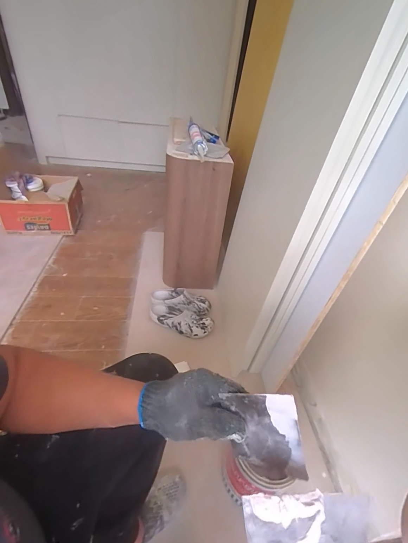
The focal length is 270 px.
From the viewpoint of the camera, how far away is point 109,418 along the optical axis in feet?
1.185

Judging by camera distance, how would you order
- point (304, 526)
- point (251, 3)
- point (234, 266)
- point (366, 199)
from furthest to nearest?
point (251, 3)
point (234, 266)
point (366, 199)
point (304, 526)

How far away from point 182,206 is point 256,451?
913 mm

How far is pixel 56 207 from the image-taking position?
1.497 meters

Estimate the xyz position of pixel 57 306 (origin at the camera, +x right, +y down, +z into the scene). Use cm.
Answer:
(-64.8, 15.7, 120.3)

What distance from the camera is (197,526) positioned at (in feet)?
2.215

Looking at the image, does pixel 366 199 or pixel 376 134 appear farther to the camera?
pixel 366 199

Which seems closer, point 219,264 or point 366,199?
point 366,199

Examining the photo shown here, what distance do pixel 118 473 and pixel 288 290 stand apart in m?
0.583

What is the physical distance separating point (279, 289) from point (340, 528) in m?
0.551

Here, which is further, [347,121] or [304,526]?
[347,121]

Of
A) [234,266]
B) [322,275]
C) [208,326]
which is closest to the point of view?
[322,275]

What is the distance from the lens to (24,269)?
142.4cm

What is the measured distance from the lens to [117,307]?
4.028 feet

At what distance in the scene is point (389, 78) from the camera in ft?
1.551

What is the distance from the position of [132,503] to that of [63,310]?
0.861 metres

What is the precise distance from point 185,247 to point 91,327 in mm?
525

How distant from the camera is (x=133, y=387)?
364 millimetres

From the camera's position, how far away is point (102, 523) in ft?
1.658

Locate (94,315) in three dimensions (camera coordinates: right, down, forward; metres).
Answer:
(-0.480, 0.194, 1.185)

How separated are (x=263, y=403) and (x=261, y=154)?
90.4cm

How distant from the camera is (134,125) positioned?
7.820 feet

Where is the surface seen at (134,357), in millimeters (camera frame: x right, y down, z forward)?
(-142, 174, 551)
